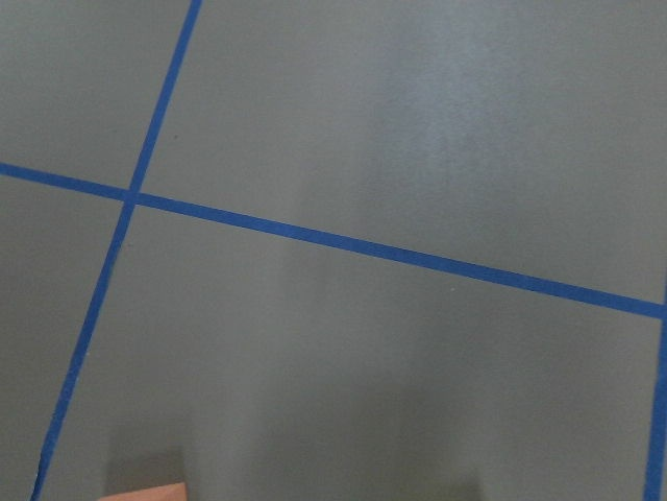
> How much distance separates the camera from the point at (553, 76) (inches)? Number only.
14.5
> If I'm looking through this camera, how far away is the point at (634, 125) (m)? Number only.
0.354
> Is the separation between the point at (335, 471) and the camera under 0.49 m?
Yes
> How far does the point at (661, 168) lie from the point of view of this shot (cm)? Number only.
34.5
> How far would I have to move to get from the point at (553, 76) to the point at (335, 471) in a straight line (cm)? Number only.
33.2
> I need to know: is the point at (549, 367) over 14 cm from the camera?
Yes
